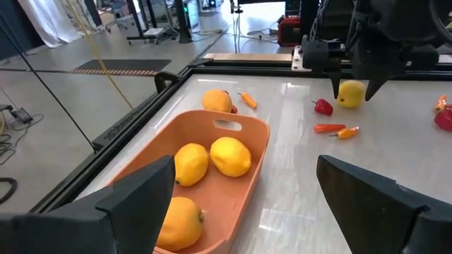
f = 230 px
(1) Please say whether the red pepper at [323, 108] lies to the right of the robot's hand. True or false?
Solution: true
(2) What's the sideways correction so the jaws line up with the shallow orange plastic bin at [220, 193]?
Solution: 0.021 m left
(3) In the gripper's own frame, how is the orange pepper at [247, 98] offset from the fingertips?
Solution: 0.032 m right, 0.053 m down and 0.401 m forward
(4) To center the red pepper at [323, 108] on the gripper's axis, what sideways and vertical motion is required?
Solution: 0.173 m right and 0.057 m down
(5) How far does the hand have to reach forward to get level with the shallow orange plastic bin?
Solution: 0.172 m
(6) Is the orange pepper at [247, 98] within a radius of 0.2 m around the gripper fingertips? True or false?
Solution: false
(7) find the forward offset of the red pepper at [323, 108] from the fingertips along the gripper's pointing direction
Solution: 0.329 m
